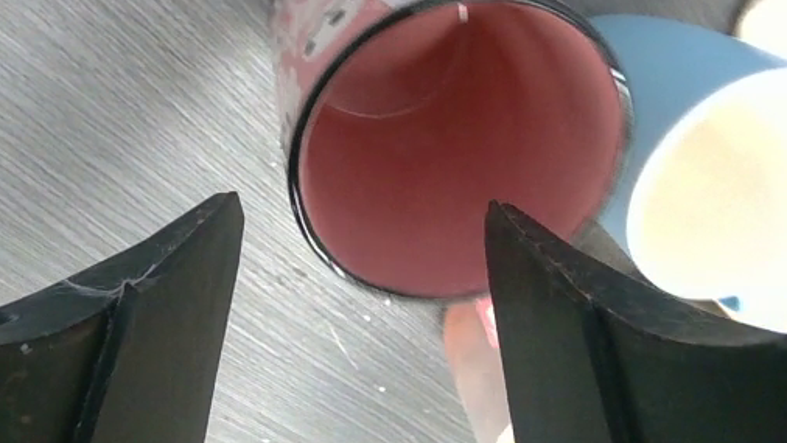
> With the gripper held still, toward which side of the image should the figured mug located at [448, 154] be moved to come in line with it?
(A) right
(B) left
(B) left
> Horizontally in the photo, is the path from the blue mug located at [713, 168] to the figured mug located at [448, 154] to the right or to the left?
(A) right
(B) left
(B) left
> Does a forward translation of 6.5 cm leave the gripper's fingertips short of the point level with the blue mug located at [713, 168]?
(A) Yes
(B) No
(B) No
